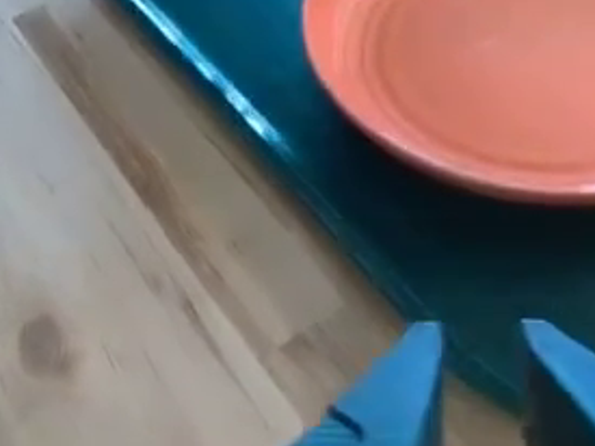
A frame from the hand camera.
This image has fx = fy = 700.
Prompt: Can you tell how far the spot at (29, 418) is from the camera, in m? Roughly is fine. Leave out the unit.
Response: 0.29

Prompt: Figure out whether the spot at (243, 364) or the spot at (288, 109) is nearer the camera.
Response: spot at (243, 364)

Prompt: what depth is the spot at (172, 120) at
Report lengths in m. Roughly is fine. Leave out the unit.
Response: 0.38

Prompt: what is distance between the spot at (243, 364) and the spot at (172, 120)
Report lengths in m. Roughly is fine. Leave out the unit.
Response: 0.15

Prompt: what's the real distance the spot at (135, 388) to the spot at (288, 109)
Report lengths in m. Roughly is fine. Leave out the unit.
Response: 0.16

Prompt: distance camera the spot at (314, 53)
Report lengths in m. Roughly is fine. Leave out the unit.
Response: 0.35

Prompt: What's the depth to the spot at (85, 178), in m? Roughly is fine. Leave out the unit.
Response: 0.36

